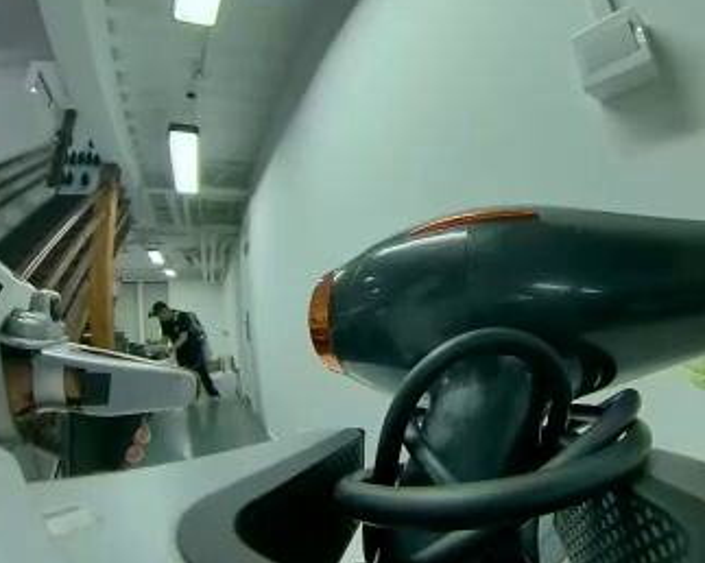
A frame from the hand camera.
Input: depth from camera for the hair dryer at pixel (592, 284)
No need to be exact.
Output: 0.09 metres from the camera.
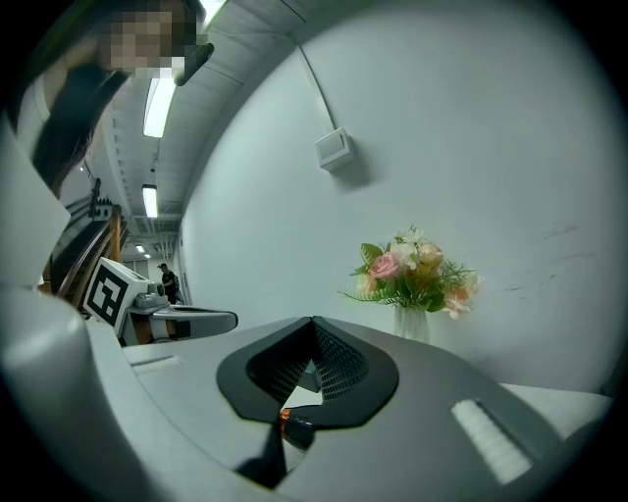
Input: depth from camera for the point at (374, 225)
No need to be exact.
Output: 0.32 metres from the camera.
